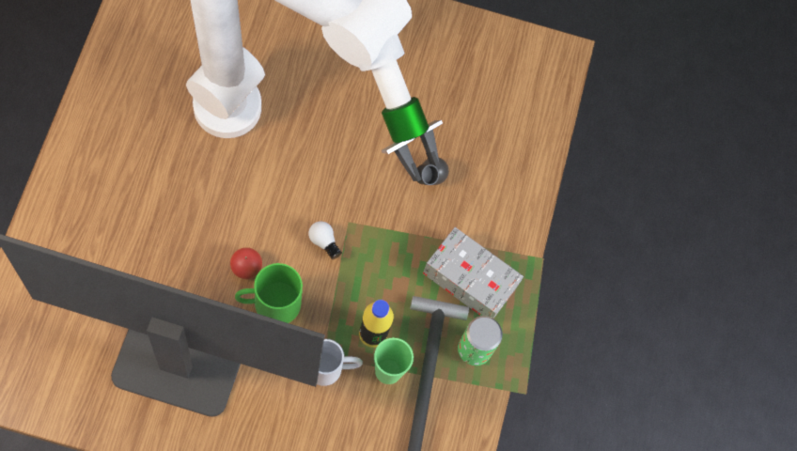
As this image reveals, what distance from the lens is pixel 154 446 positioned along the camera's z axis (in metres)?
2.278

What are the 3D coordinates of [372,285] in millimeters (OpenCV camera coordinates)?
(-50, 116, 2425)

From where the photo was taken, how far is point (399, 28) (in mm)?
2070

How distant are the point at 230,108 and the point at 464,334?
61.5 cm

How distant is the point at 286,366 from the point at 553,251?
1.436 metres

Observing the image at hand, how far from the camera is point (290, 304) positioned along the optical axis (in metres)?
2.281

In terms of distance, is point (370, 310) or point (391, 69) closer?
point (391, 69)

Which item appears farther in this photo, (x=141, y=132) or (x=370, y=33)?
(x=141, y=132)

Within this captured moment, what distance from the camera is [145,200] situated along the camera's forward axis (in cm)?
244.0

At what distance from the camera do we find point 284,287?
2.403m

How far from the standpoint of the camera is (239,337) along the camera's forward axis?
204.1 centimetres

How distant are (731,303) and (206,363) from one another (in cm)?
167.0

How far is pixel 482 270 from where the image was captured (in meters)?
2.388

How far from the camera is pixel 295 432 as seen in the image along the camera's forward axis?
2.312 m

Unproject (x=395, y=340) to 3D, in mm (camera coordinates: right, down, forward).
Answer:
(-6, 210, 2280)

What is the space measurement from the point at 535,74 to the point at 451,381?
0.687 metres

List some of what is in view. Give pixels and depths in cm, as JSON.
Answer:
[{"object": "mug", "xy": [334, 363], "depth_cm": 236.0}, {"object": "cap", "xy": [428, 174], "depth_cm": 216.8}]

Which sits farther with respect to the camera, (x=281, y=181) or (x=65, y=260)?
(x=281, y=181)
